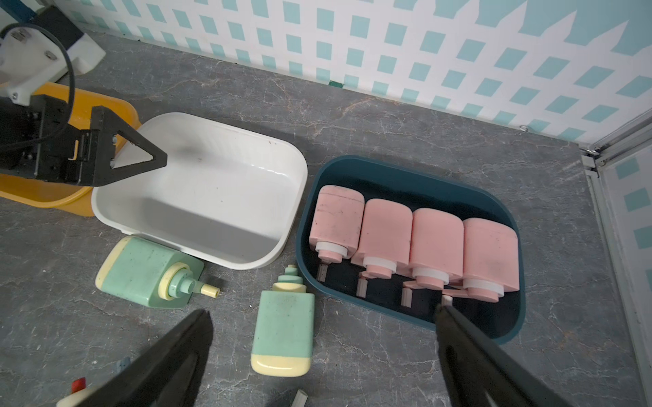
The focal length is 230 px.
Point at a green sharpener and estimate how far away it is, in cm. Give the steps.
Pixel: (282, 324)
Edge pixels: (257, 317), (313, 324)
Size in the image = sqrt((313 - 257)**2 + (324 - 317)**2) = 56 px
Real size ~ 5.3 cm
Distance = focal length * real size / size in the image = 230 * 5.3 / 56 = 21.8 cm
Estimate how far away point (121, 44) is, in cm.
49.1
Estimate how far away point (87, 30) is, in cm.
50.9
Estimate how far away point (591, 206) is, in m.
0.357
